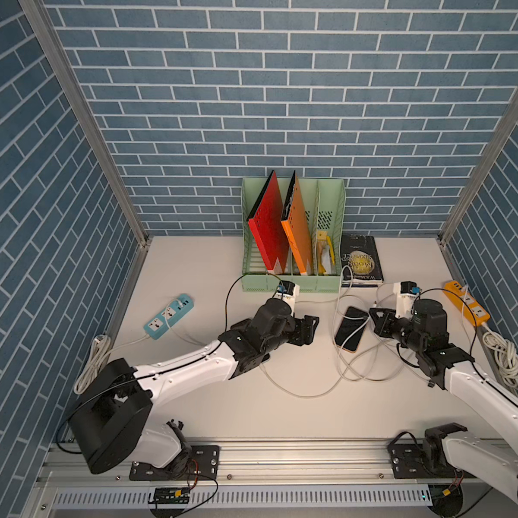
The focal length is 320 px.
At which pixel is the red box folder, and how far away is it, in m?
(267, 224), 0.860 m
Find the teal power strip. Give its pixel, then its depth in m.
(156, 326), 0.955 m
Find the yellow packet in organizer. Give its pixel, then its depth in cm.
(325, 255), 111.9 cm
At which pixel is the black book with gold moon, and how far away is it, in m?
(358, 253), 1.152 m
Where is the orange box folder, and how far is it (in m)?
(294, 220), 0.911 m
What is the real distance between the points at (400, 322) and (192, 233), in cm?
86.1
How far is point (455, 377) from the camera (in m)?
0.58
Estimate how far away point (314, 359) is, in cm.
92.2
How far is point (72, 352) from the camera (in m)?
0.85
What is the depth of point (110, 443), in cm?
41.5
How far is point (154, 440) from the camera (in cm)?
54.7
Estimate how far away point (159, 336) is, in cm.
95.6
